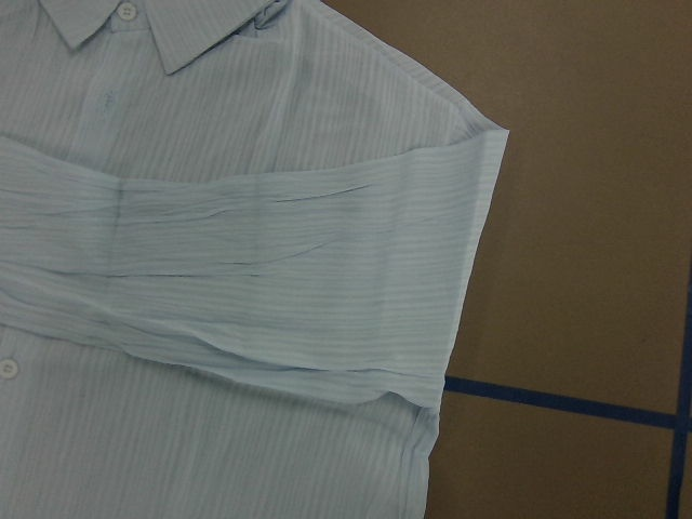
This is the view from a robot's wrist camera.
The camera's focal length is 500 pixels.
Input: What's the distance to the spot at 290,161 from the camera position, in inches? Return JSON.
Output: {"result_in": 13.7}
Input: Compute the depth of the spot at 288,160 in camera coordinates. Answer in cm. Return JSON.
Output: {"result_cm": 34.7}
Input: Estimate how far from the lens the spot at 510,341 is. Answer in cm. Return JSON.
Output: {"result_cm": 34.4}
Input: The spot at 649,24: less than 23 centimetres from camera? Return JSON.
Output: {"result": false}
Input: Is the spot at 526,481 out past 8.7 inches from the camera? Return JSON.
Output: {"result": true}
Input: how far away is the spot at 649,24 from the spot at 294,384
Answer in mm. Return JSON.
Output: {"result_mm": 374}
